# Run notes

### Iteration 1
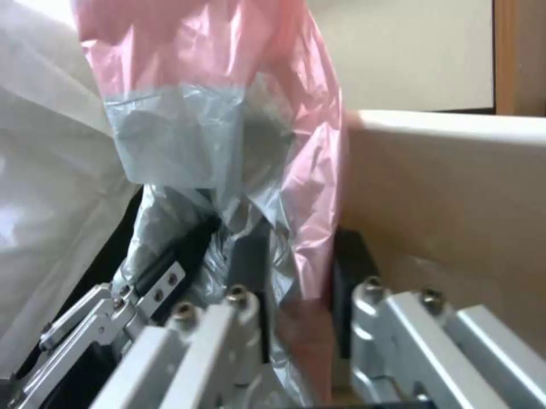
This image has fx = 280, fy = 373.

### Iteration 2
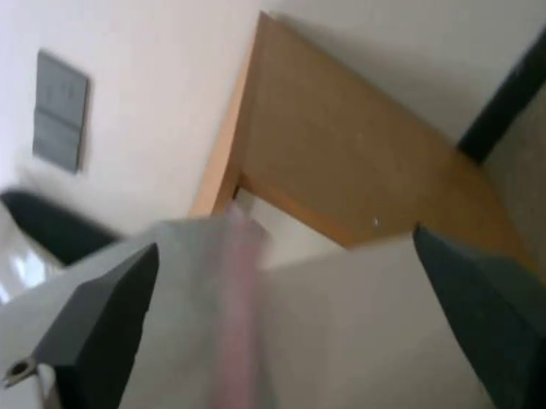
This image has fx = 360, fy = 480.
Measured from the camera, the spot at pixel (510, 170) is fifty-seven centimetres away.
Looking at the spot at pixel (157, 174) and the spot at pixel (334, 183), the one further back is the spot at pixel (157, 174).
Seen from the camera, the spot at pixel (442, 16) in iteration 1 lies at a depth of twenty-four centimetres.
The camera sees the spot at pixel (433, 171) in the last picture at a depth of fifty-one centimetres.
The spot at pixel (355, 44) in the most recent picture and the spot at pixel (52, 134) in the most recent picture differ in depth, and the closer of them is the spot at pixel (355, 44) in the most recent picture.
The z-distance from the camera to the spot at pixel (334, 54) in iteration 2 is fifty-eight centimetres.
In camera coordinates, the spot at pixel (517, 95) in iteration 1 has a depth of twenty-five centimetres.
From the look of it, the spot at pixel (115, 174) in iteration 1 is forty-one centimetres from the camera.
